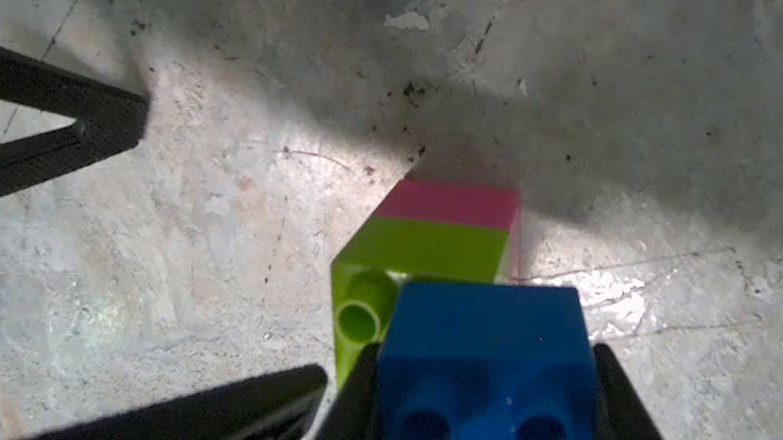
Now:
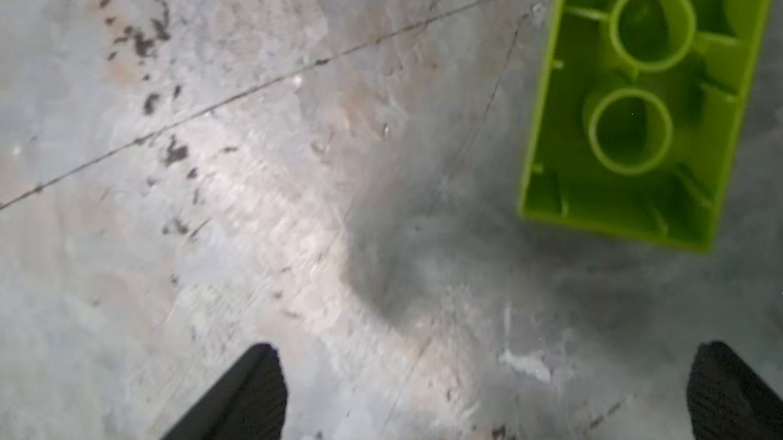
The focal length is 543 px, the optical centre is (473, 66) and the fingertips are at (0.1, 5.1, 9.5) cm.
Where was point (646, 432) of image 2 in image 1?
[523, 37]
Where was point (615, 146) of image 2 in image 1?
out of view
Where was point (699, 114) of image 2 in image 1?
out of view
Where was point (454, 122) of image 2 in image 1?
out of view
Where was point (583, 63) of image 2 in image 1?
out of view
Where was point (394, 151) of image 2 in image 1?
out of view
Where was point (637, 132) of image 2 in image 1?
out of view
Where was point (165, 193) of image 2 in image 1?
[122, 3]
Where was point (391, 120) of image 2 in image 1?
out of view
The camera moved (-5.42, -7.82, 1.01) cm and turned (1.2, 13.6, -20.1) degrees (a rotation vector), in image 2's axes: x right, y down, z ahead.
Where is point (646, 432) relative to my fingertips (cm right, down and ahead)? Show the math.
In image 1: (523, 37)
Lens distortion: small
With the camera's turn undone = (523, 37) rotated by (-1.2, -13.6, 20.1) degrees = (401, 45)
Parallax in y = 45 - 432 = -387 px
Pixels from centre = 45 - 66 = -21 px
Depth = (focal length * move down - pixels from centre * move ahead) / parallax = (543 * (-7.82) - (-21) * 1.01) / (-387) = (-4246.26 - (-21.21)) / (-387) = -4225.05 / (-387) = 10.9 cm
Right of the camera: about 3.5 cm
Down from the camera: about 6.9 cm
Offset = (right, down, depth) - fingertips = (3.5, 6.9, 10.9) - (0.1, 5.1, 9.5) = (3.4, 1.8, 1.4) cm
Between the fingers? no
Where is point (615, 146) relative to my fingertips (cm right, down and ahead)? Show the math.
In image 1: out of view, so can't triangulate
Depth: about 9.2 cm
Right of the camera = (x - centre x) * depth / focal length = (615 - 473) * 9.2 / 543 = 2.4 cm
Down from the camera = (y - centre y) * depth / focal length = (146 - 66) * 9.2 / 543 = 1.4 cm
Offset = (right, down, depth) - fingertips = (2.4, 1.4, 9.2) - (0.1, 5.1, 9.5) = (2.3, -3.7, -0.3) cm
Between the fingers? no
